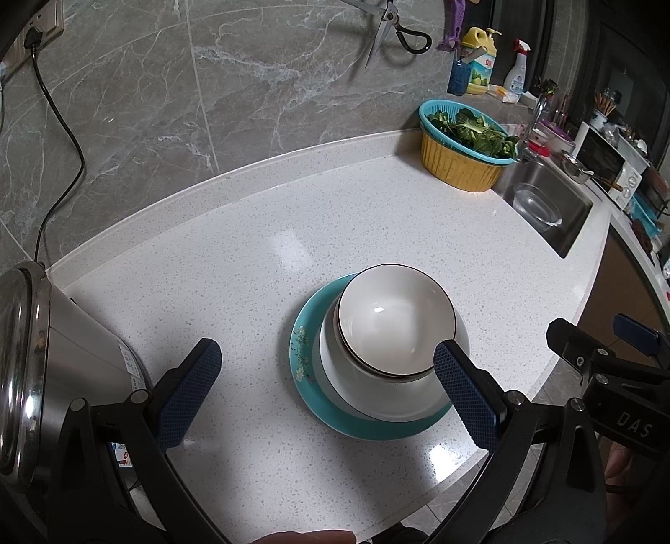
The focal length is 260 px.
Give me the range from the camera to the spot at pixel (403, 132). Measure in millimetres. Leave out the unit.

586

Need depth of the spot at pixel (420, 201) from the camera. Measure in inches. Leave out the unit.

20.1

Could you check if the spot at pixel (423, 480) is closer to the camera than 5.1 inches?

No

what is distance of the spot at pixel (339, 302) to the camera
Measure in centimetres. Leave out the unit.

24.8

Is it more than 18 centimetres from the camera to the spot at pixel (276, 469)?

Yes

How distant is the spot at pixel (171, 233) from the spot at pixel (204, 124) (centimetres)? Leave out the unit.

22.4

